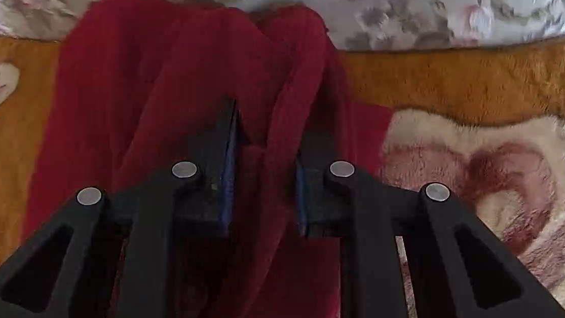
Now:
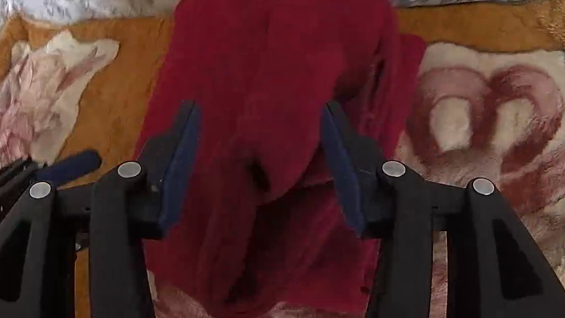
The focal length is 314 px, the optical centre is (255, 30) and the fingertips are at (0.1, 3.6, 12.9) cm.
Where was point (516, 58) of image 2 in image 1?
[504, 133]
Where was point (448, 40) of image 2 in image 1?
[419, 105]
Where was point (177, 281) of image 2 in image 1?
out of view
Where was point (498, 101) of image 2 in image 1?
[479, 193]
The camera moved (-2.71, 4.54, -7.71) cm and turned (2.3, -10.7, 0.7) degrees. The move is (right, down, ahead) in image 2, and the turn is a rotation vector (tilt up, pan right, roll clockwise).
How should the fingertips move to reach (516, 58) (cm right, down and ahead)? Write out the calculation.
Match in image 1: (504, 133)
Lens distortion: large, but it mostly cancels out here
Without the rotation = (504, 133) rotated by (-2.3, 10.7, -0.7) degrees = (625, 165)
Shift in x = 625 − 516 = 109 px
Pixels from centre = 625 − 255 = 370 px
Depth = (focal length × move right − pixels from centre × move ahead) ÷ shift = (314 × (-2.71) − 370 × (-7.71)) ÷ 109 = (-850.94 − (-2852.7)) ÷ 109 = 2001.76 ÷ 109 = 18.4 cm
Right of the camera ≈ 20.7 cm
Down from the camera ≈ 2.2 cm
From the fingertips = (right, down, depth) − fingertips = (20.7, 2.2, 18.4) − (0.1, 3.6, 12.9) = (20.6, -1.4, 5.5) cm
Between the fingers? no
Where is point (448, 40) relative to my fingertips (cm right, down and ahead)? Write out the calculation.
Match in image 1: (419, 105)
Lens distortion: too large to triangulate
Depth ≈ 23.1 cm
Right of the camera ≈ 16.5 cm
Down from the camera ≈ 0.9 cm
From the fingertips = (right, down, depth) − fingertips = (16.5, 0.9, 23.1) − (0.1, 3.6, 12.9) = (16.4, -2.7, 10.2) cm
Between the fingers? no
